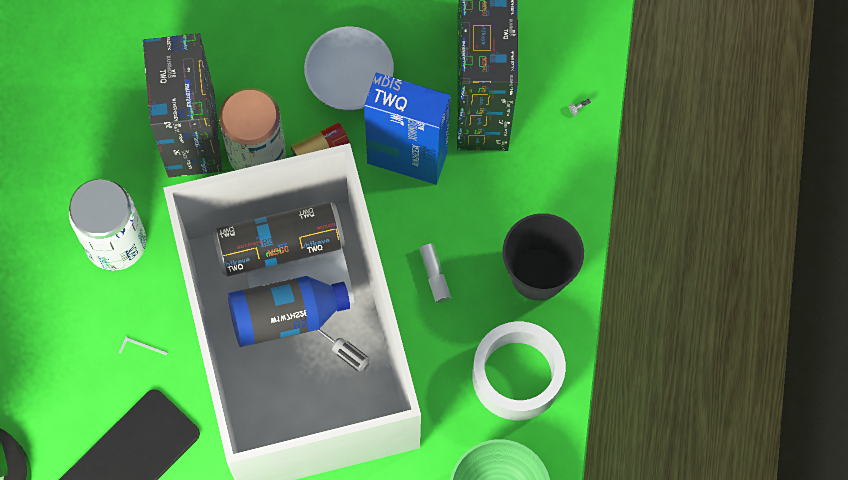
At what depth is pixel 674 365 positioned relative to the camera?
291.6 centimetres

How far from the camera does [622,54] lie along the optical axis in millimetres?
2342

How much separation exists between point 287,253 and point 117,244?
18.6 cm

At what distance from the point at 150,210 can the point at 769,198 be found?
1.084 metres

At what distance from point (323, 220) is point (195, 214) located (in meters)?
0.149

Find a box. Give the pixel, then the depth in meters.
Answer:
(406, 128), 2.148 meters

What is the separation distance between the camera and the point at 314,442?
2036 mm

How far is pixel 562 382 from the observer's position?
217.8cm

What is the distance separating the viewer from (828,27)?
2916mm

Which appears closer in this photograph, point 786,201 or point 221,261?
point 221,261

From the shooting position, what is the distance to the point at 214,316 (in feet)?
7.357

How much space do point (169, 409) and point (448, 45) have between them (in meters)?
0.529

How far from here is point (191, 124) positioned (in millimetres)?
2142

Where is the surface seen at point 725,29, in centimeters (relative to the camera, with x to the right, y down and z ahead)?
(45.7, -31.9, 307.1)

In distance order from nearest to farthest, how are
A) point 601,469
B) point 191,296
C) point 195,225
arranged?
point 191,296
point 195,225
point 601,469

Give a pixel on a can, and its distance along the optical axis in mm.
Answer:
[251, 128], 2181 mm

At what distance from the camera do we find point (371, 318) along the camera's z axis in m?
2.243

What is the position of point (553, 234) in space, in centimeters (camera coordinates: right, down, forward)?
(14.2, -0.6, 222.8)

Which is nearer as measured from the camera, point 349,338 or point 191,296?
point 191,296
